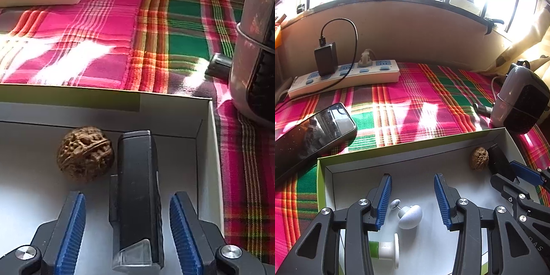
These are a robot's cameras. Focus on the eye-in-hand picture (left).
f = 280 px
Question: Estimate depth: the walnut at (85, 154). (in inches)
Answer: 5.2

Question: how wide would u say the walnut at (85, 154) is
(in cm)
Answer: 2.9

